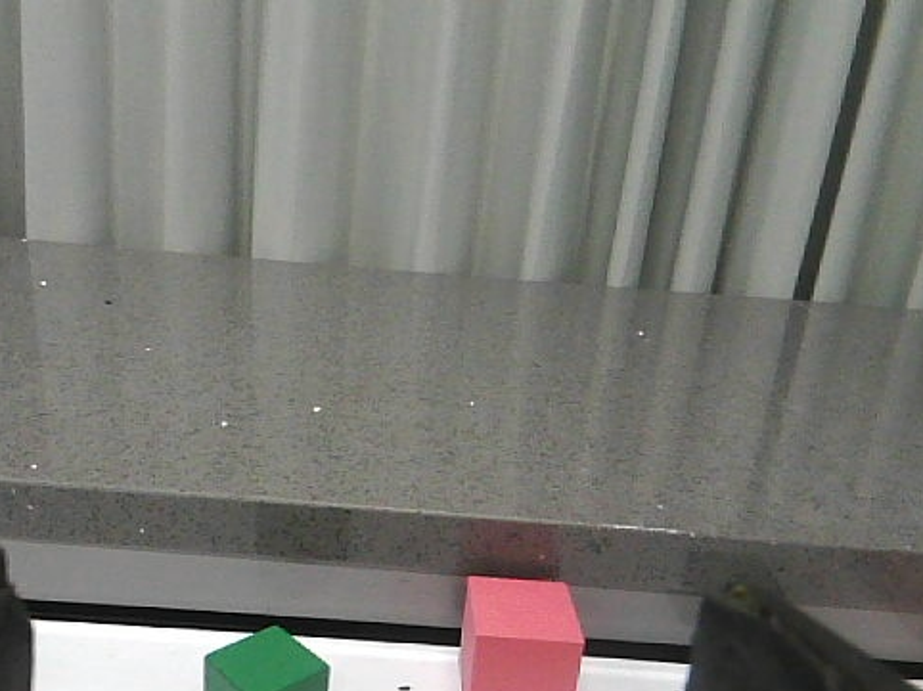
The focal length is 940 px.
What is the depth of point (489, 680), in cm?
51.8
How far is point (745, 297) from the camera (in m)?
1.14
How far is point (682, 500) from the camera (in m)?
0.60
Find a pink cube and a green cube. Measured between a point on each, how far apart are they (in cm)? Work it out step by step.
Pink cube: pixel (521, 642), depth ≈ 50.7 cm
Green cube: pixel (267, 684), depth ≈ 47.5 cm
Difference across the image ≈ 13.4 cm
Depth difference = 50.7 − 47.5 = 3.2 cm
Distance = √(difference across the image² + depth difference²) = √(13.4² + 3.2²) = 13.8 cm
